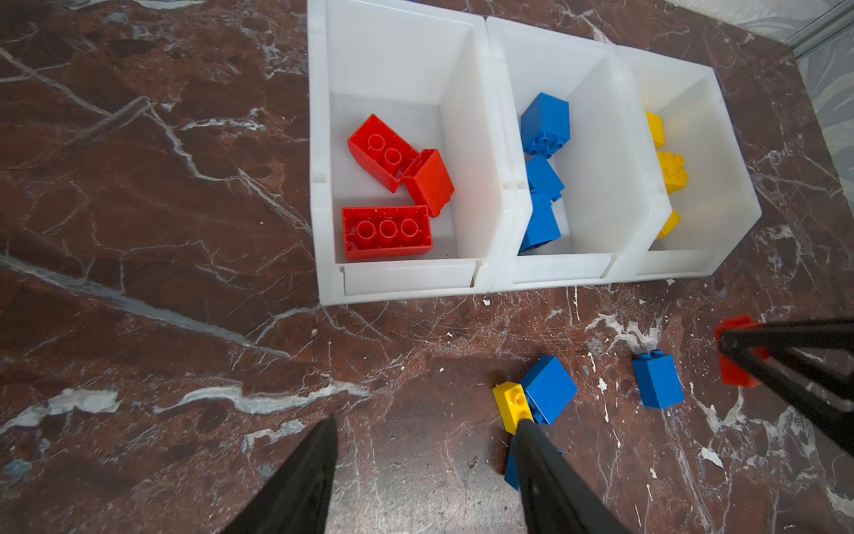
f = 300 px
Hey, how wide's the blue lego at column 659, row 384 in centimeters? Digits only.
3.6
How far are the yellow brick at column 508, row 394 and the blue lego at column 659, row 384 from each other in centimeters? Digits only.
15.2
Nearer to camera: the blue lego at column 659, row 384, or the yellow brick at column 508, row 394?
yellow brick
For this image, determine the depth of the blue brick at column 549, row 388. Report lengths in centimeters. Digits only.
23.4
